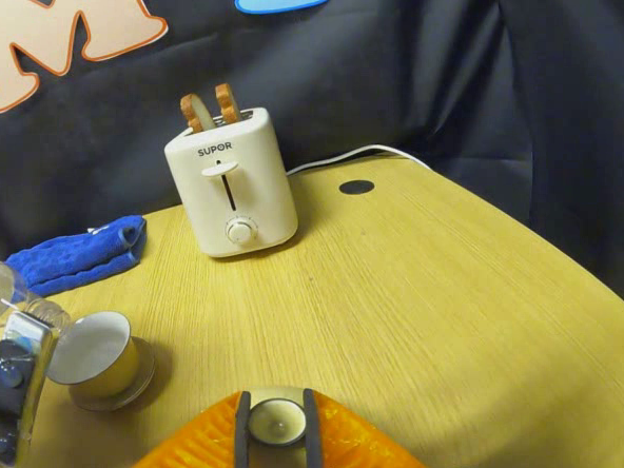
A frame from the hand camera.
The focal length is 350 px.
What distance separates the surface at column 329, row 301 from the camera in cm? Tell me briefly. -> Roughly 29.9 centimetres.
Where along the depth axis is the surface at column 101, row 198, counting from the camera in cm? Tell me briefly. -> Maybe 59.0 centimetres.
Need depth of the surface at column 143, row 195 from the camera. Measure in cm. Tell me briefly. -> The depth is 60.9 centimetres.
